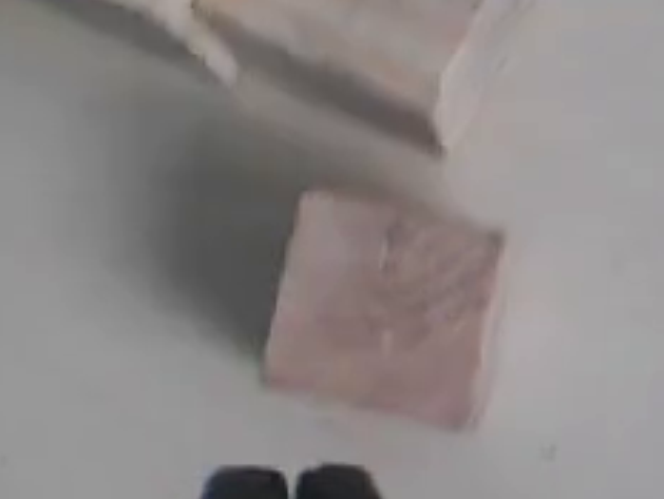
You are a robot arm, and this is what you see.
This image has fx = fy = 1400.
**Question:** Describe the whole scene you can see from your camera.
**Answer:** A pinkish, block-like object with a roughly square face sits on a plain light grey surface, casting a soft shadow to its left. Part of a larger pale, boxy object is visible at the top, along with a thin whitish piece near the upper left. The two dark tips of my gripper show at the bottom edge, and the image is rather blurry.

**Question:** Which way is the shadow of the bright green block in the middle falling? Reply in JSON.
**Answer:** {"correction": "The block in the middle is pinkish, not bright green.", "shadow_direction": "left"}

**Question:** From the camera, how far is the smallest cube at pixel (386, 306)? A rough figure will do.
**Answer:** ~250 millimetres

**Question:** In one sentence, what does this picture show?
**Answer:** It shows a blurry view of a pinkish square-faced block on a light grey surface, with part of a bigger pale boxy object above it and my dark gripper tips below.

